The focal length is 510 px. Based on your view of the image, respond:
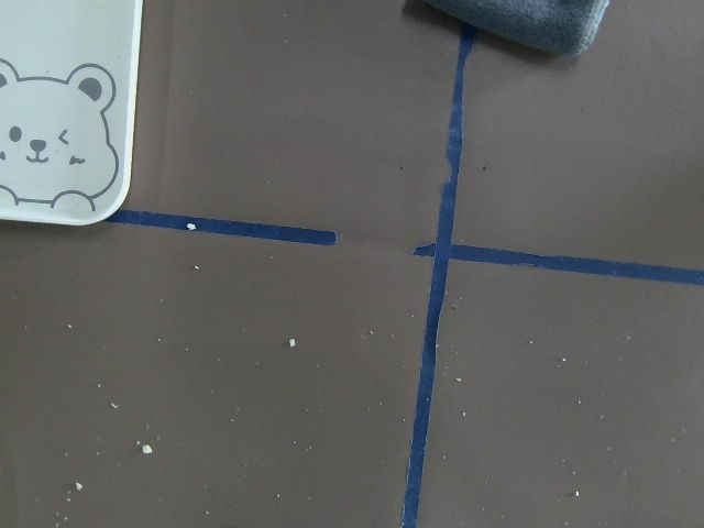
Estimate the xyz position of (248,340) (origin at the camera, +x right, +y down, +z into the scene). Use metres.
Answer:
(-0.073, 0.054, 0.351)

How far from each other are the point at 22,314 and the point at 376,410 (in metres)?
0.26

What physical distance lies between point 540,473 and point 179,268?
0.28 meters

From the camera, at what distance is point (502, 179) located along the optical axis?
33.7 cm

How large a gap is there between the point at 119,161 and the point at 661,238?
14.49 inches

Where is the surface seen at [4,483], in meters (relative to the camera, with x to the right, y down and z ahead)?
(-0.252, 0.160, 0.365)

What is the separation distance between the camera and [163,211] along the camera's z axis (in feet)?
1.16

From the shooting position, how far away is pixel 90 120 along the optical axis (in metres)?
0.35

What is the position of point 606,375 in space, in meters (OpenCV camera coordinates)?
(0.168, 0.075, 0.337)

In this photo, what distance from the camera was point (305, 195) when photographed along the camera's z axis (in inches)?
13.63

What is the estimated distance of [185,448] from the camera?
356 mm

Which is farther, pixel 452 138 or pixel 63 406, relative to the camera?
pixel 63 406

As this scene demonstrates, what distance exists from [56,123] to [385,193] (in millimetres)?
234

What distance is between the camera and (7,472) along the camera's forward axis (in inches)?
14.37

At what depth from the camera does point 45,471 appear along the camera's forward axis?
1.191 feet

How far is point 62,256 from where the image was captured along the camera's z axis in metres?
0.36

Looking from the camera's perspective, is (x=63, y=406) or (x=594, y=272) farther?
(x=63, y=406)

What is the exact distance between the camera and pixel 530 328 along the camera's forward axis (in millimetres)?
339

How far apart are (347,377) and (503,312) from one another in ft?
0.37

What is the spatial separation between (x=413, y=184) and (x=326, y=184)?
0.192 feet

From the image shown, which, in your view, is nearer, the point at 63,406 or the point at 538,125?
the point at 538,125
